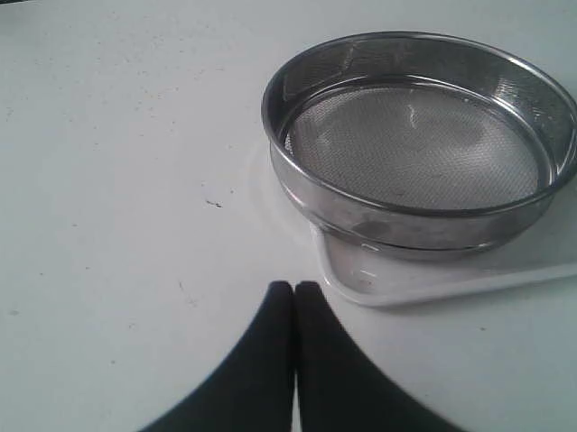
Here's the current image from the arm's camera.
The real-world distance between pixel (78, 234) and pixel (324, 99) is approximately 22.0 cm.
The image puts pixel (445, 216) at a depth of 23.1 cm.
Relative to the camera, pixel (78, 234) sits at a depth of 31.4 cm.
